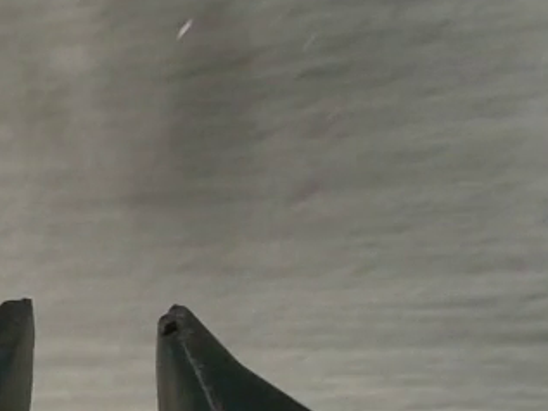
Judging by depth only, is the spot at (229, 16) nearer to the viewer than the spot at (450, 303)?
yes
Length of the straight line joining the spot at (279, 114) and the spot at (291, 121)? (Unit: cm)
0.3 cm
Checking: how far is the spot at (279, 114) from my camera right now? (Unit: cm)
15.9 cm
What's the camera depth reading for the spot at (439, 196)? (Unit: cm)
16.4 cm
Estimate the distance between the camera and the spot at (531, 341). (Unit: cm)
17.7 cm
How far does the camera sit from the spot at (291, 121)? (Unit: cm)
15.9 cm
